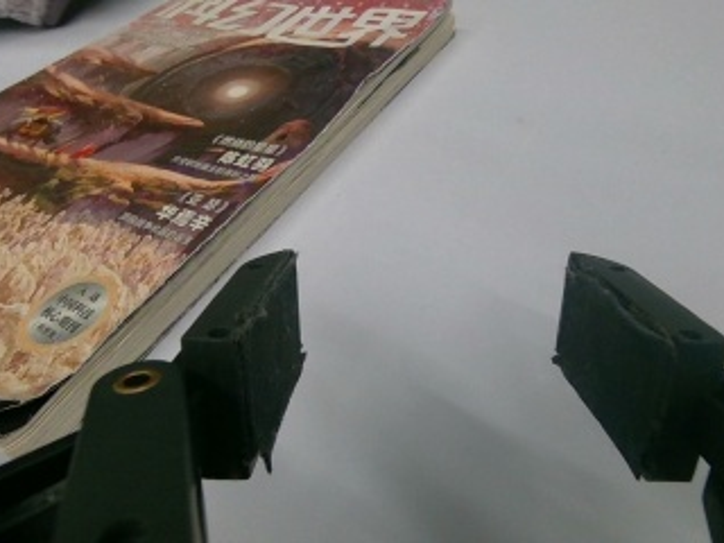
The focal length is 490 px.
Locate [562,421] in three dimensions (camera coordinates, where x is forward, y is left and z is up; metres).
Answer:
(0.121, -0.050, -0.038)

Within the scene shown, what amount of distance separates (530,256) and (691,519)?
8.1 centimetres

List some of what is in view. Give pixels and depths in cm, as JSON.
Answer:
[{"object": "magazine", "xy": [161, 179], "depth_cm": 18.9}]

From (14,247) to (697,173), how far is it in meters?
0.244

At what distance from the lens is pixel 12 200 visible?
0.193m

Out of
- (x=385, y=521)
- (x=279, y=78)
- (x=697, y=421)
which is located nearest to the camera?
(x=697, y=421)

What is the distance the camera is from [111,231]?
173 mm

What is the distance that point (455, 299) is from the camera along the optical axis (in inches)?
5.84

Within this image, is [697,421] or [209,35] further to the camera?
[209,35]

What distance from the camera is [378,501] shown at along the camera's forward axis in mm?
114

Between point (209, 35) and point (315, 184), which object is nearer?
point (315, 184)

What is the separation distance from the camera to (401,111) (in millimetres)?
217

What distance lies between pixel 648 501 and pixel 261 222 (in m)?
0.138

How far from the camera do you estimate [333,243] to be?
0.169 meters

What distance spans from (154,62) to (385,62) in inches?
4.95

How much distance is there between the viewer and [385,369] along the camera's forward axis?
0.136 meters

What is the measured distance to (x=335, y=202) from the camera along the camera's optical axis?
0.182m

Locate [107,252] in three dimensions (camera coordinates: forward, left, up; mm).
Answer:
(166, 83, 6)
